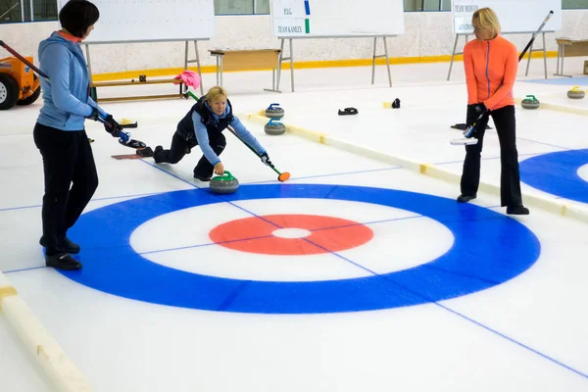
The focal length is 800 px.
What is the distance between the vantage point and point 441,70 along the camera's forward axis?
661 inches

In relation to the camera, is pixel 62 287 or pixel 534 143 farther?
pixel 534 143

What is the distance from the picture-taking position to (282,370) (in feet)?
9.98

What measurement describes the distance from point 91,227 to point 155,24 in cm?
719

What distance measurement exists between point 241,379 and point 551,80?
41.4 feet

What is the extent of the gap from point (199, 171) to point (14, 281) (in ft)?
8.15

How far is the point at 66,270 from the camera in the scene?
13.7 feet

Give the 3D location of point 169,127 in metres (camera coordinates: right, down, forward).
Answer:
(-1.42, -0.77, 9.03)

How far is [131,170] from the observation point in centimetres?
677

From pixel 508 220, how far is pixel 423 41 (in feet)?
44.7

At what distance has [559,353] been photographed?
10.5 ft

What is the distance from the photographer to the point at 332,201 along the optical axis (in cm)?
569

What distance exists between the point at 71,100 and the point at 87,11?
0.44 metres

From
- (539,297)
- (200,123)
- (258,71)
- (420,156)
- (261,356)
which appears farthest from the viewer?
(258,71)

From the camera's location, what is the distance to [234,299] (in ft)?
12.4

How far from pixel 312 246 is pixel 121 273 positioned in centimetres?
112

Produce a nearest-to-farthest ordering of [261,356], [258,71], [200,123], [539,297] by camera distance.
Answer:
[261,356], [539,297], [200,123], [258,71]

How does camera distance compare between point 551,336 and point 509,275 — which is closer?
point 551,336

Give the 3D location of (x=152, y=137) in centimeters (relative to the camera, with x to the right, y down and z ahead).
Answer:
(-149, -61, 839)

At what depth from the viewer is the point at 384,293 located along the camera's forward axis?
3.86 metres

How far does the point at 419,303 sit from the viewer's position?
12.2ft

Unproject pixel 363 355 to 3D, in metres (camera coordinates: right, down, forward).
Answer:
(0.28, 0.64, 3.18)
